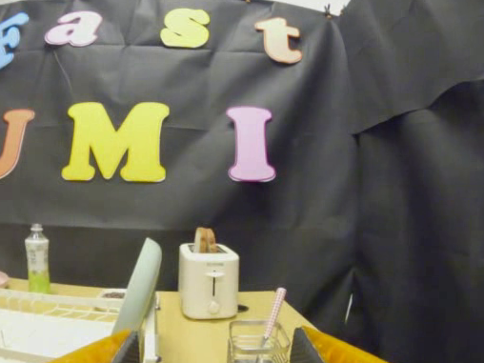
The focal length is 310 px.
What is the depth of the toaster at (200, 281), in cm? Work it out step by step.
Physical size ≈ 12.8 cm
Endpoints: (178, 281), (238, 281)
Size in pixels = 238 - 178 = 60 px
Distance = focal length · physical size / size in pixels = 310 · 12.8 / 60 = 66.1 cm
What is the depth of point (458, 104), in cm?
53.5
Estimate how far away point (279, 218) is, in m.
1.044
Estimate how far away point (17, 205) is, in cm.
86.4
